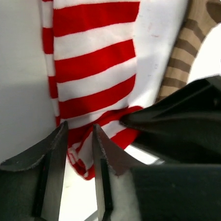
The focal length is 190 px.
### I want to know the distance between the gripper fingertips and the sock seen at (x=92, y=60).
Around 2.1 in

